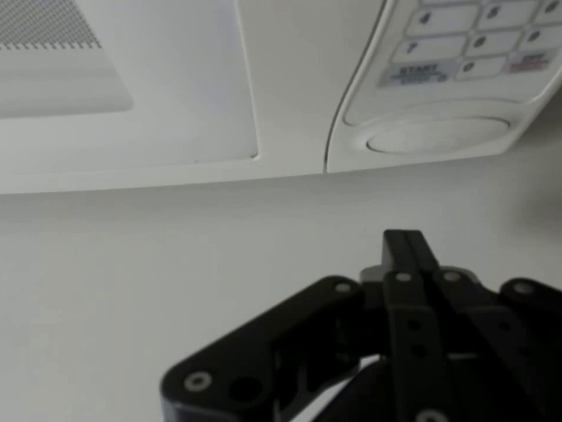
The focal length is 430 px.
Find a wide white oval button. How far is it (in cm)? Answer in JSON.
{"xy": [440, 135], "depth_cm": 18.7}
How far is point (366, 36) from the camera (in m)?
0.13
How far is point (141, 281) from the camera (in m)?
0.21
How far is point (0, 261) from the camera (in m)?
0.21
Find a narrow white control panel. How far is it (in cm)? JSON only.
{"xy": [466, 65], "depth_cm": 15.1}
